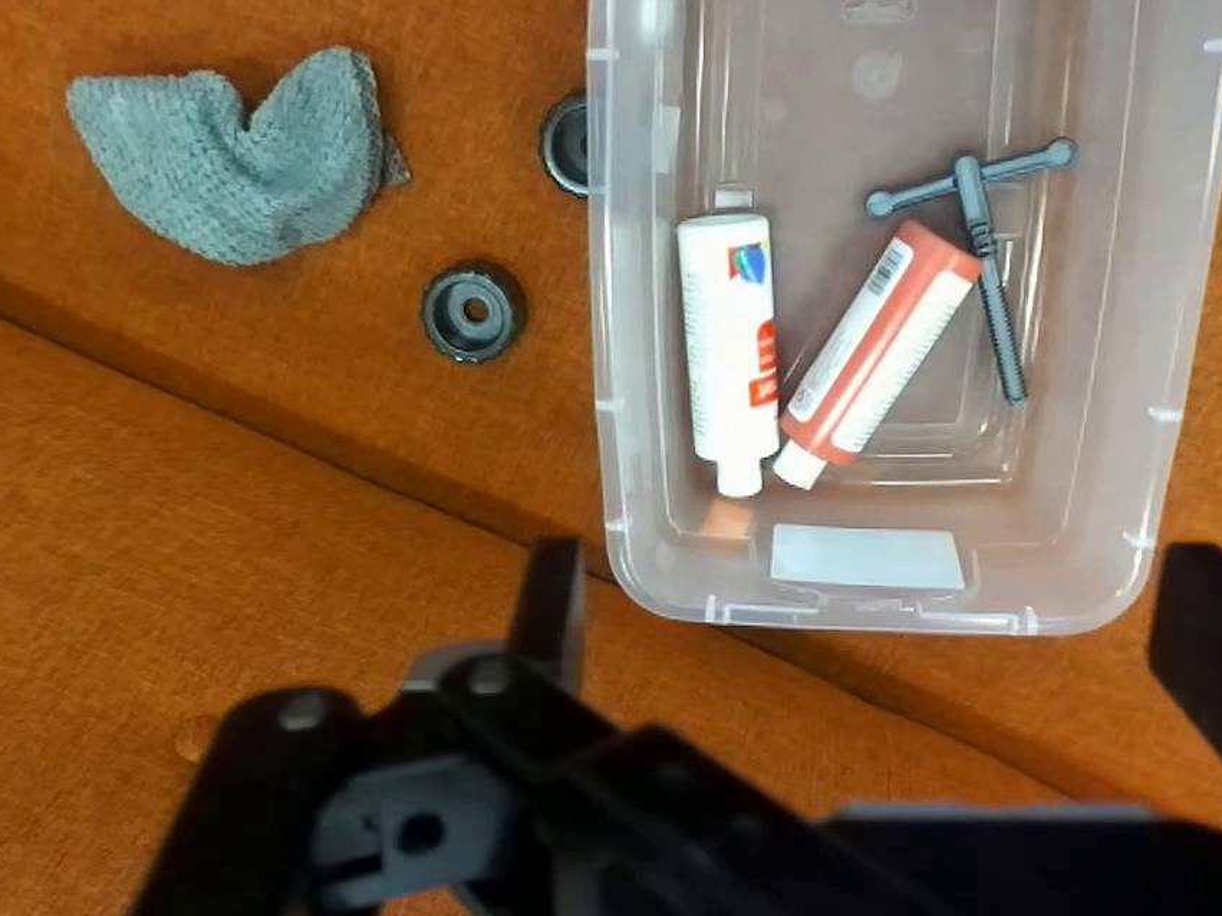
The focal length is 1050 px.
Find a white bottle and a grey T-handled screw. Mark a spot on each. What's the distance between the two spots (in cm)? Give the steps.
White bottle: at (727, 267), depth ≈ 58.7 cm
Grey T-handled screw: at (975, 210), depth ≈ 58.7 cm
Gap across the image ≈ 14.2 cm
Depth gap = 58.7 - 58.7 = 0.0 cm
Total distance = √(gap across the image² + depth gap²) = √(14.2² + 0.0²) = 14.2 cm
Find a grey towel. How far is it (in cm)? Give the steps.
Position in the image: (249, 188)
Opposite edges: (231, 84), (252, 262)
Apparent span = √((252 - 231)² + (262 - 84)²) = 179 px
Physical span ≈ 9.7 cm
Depth = focal length × physical span / apparent span = 1050 × 9.7 / 179 = 56.9 cm
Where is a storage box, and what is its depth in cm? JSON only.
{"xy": [823, 55], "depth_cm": 59.4}
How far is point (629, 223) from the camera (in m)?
0.529
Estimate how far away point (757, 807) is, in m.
0.088
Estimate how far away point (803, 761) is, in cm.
65.6
